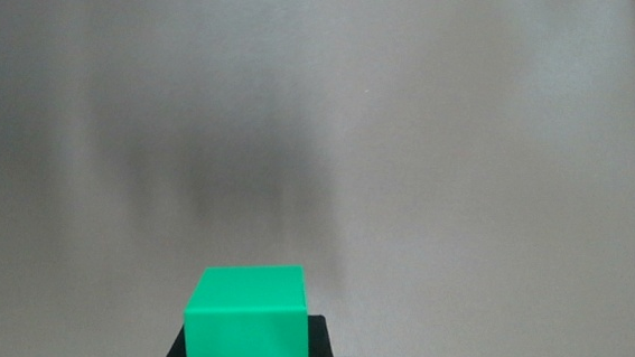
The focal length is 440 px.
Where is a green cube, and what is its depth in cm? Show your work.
Pixel: (248, 313)
Edge pixels: (186, 345), (307, 341)
Size in pixels = sqrt((307 - 186)^2 + (345 - 341)^2) = 121 px
Real size ≈ 3.5 cm
Distance = focal length * real size / size in pixels = 440 * 3.5 / 121 = 12.7 cm
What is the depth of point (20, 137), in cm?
26.5
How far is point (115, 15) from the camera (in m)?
0.28
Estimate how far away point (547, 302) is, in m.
0.27
